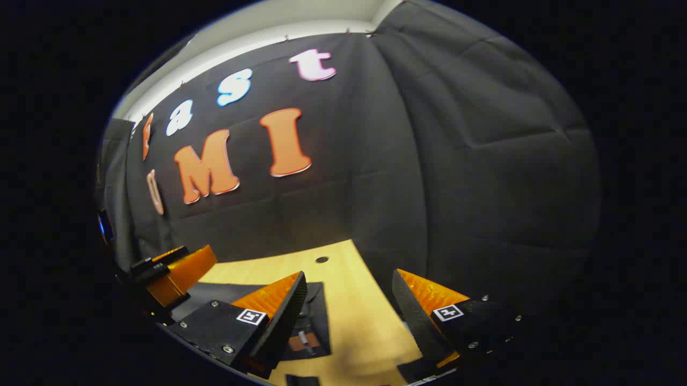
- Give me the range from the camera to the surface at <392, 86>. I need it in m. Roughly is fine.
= 0.59
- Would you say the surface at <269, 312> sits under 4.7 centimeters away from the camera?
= No.
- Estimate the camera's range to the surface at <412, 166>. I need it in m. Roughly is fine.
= 0.64
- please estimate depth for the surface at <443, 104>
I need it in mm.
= 467
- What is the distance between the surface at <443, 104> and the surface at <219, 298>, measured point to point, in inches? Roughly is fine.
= 43
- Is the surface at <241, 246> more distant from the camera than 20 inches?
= Yes.
